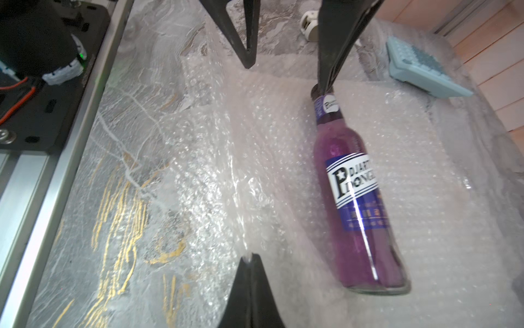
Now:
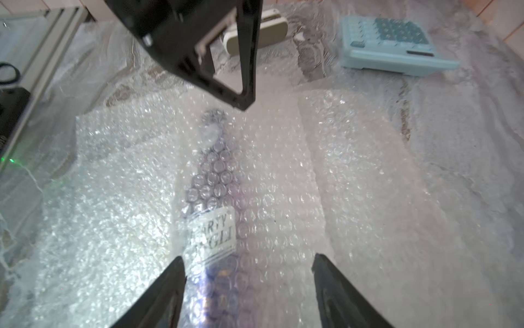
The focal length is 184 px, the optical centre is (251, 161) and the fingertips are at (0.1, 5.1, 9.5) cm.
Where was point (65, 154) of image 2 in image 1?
[171, 90]
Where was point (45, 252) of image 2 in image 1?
[178, 178]
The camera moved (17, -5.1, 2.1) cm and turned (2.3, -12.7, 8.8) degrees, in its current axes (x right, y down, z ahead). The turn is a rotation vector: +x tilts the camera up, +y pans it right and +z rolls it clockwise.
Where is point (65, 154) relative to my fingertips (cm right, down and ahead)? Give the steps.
In image 1: (171, 90)
Lens distortion: small
With the camera's turn undone = (171, 90) rotated by (-2.3, 12.7, -8.8) degrees = (208, 112)
Parallax in x = 208 − 65 = 143 px
Pixels from centre = 208 − 251 = -43 px
Depth = (focal length × move right − pixels from centre × move ahead) / parallax = (184 × 17 − (-43) × 2.1) / 143 = (3128 − (-90.3)) / 143 = 3218.3 / 143 = 22.5 cm
Right of the camera ≈ -22.9 cm
Down from the camera ≈ -0.9 cm
Offset = (right, down, depth) − fingertips = (-22.9, -0.9, 22.5) − (0.1, 5.1, 9.5) = (-23.0, -6.0, 13.0) cm
Is that point where the fingertips would close? no
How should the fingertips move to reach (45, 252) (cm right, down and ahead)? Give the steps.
In image 1: (178, 178)
Lens distortion: small
With the camera's turn undone = (178, 178) rotated by (-2.3, 12.7, -8.8) degrees = (225, 192)
Parallax in x = 225 − 45 = 180 px
Pixels from centre = 225 − 251 = -26 px
Depth = (focal length × move right − pixels from centre × move ahead) / parallax = (184 × 17 − (-26) × 2.1) / 180 = (3128 − (-54.6)) / 180 = 3182.6 / 180 = 17.7 cm
Right of the camera ≈ -20.0 cm
Down from the camera ≈ 8.2 cm
Offset = (right, down, depth) − fingertips = (-20.0, 8.2, 17.7) − (0.1, 5.1, 9.5) = (-20.1, 3.1, 8.2) cm
Is that point where the fingertips would close? no
